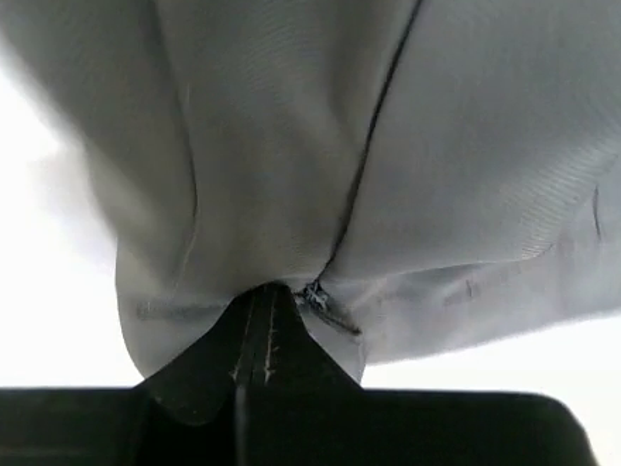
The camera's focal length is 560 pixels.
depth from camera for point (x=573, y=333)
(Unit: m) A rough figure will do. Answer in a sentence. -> Looking through the camera, point (x=573, y=333) is about 0.19 meters away.
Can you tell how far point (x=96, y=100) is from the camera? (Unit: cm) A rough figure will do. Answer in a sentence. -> In camera coordinates, point (x=96, y=100) has a depth of 10 centimeters.
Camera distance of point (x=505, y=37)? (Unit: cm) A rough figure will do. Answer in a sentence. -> Point (x=505, y=37) has a depth from the camera of 10 centimeters.
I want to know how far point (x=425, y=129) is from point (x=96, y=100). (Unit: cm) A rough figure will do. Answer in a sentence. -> Point (x=425, y=129) and point (x=96, y=100) sit about 7 centimeters from each other.
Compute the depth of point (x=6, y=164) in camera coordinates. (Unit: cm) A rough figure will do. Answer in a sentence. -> Point (x=6, y=164) is at a depth of 11 centimeters.
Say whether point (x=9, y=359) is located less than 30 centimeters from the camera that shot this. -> Yep
